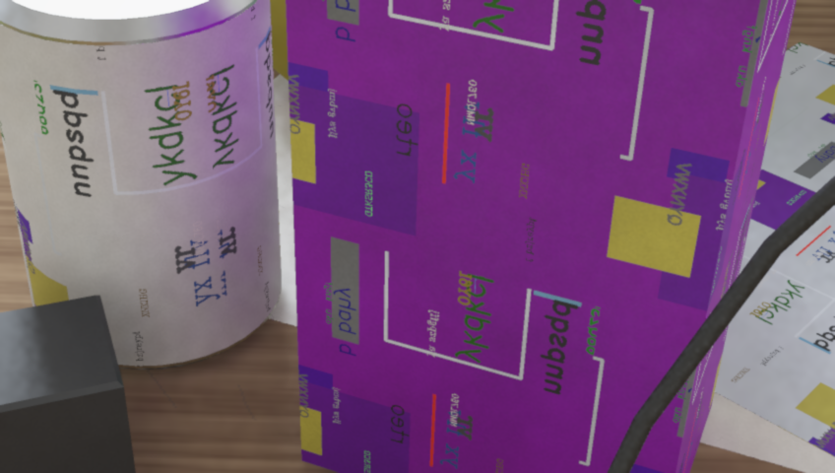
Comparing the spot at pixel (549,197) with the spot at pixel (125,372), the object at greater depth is the spot at pixel (125,372).
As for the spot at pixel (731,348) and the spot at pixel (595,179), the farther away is the spot at pixel (731,348).
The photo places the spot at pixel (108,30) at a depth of 31.6 cm.
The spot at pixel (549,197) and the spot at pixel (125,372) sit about 15.8 cm from each other.
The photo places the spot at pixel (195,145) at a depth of 33.9 cm.
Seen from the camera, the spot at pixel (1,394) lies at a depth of 31.7 cm.
